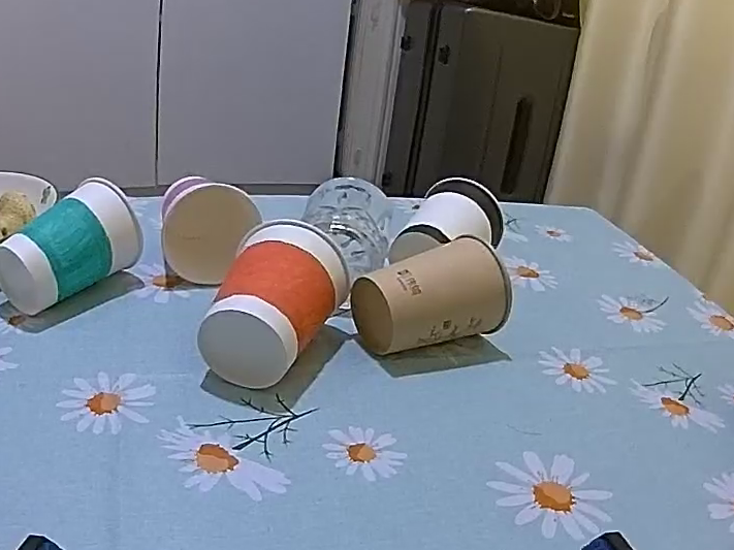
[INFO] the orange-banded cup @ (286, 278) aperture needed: 62 mm.
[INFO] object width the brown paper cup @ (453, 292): 57 mm.
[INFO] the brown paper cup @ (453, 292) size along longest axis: 105 mm.
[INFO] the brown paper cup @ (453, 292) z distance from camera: 393 mm.
